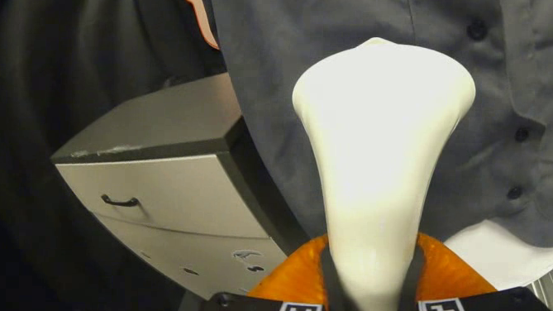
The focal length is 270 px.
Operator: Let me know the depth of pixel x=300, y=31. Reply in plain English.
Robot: Close to 19.8 centimetres.
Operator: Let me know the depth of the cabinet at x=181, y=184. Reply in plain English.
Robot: Close to 34.2 centimetres.
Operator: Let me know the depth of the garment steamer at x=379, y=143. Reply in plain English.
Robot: Close to 11.2 centimetres.
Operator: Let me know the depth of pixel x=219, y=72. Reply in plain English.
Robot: Close to 104.0 centimetres.
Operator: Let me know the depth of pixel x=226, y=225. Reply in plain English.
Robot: Close to 38.0 centimetres.
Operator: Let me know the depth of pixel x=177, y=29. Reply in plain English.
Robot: Close to 93.1 centimetres.
